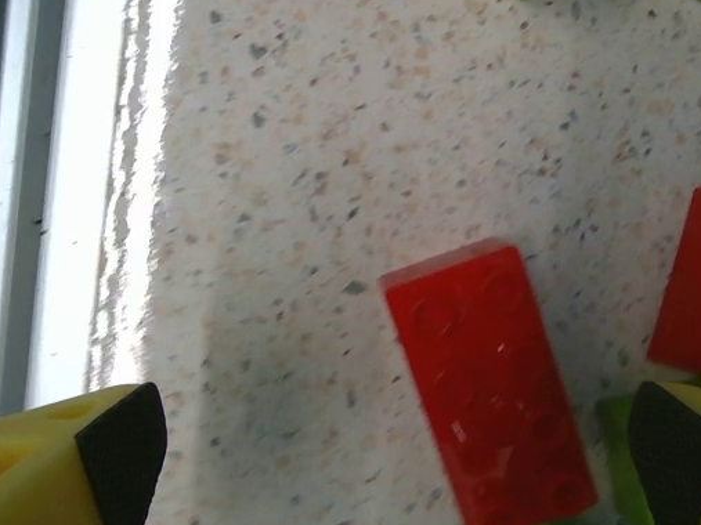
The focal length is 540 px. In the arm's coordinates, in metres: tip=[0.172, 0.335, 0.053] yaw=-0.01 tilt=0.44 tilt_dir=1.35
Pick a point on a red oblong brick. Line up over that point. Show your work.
Red oblong brick: at (490, 391)
Where the gripper would land: (379, 341)
Gap right in the image ≈ 0.023 m
Gap up in the image ≈ -0.007 m
Image right, in the arm's axes = (cos(yaw), sin(yaw)) = (cos(-0.01), sin(-0.01)) = (1.000, -0.010)
Image up, in the arm's axes = (-sin(yaw), cos(yaw)) = (0.010, 1.000)
Move = gap right · image right + gap up · image up = 0.023 · (1.000, -0.010) + (-0.007) · (0.010, 1.000) = (0.023, -0.007) m
New position = tip + move = (0.172, 0.335) + (0.023, -0.007) = (0.195, 0.328) m
Distance to move = √(0.023² + (-0.007)²) = 0.024 m
Lined up before moving (within 0.02 m)? 0.024 ≥ 0.02, so no
